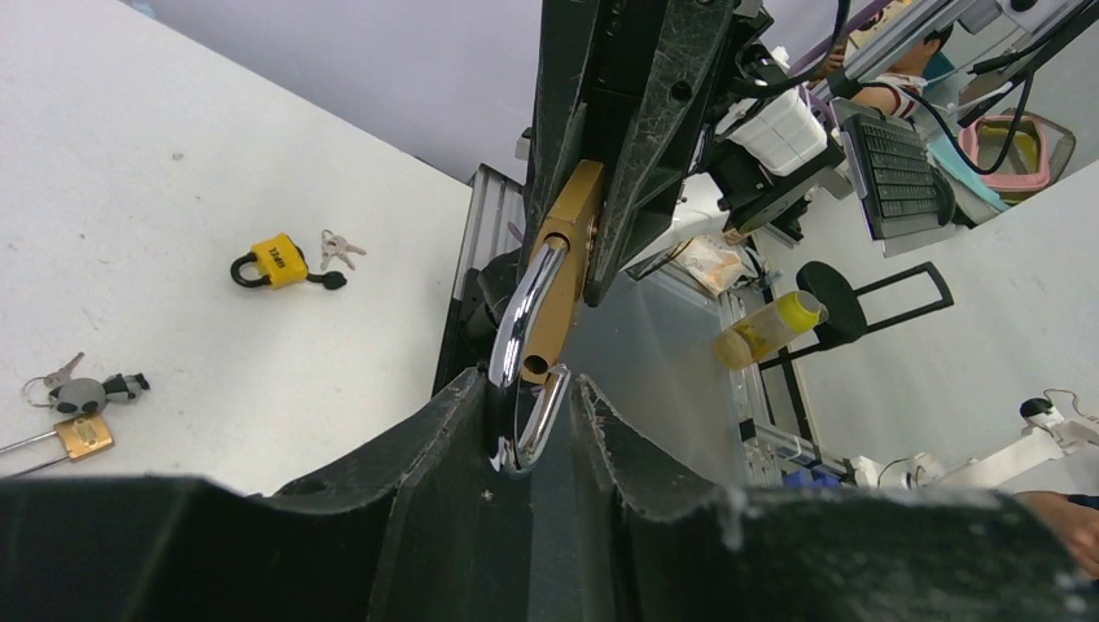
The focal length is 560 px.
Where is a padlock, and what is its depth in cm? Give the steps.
Location: (276, 255)
Edge pixels: (288, 284), (289, 238)
Apparent span = √((289 − 288)² + (284 − 238)²) = 46 px
Actual span ≈ 4.7 cm
Distance = focal length × actual span ÷ apparent span = 560 × 4.7 ÷ 46 = 57.2 cm
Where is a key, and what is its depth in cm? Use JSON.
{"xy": [55, 379], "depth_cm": 41.5}
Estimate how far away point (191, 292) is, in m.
0.51
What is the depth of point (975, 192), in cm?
215.8
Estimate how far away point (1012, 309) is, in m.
2.00
